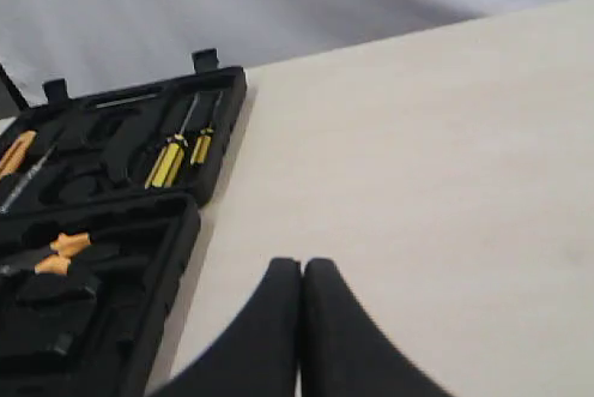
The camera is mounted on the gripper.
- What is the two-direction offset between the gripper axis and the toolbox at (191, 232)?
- The gripper should go 7.1 cm to the left and 13.6 cm down.
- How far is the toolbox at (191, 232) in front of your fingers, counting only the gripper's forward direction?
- About 29.7 cm.
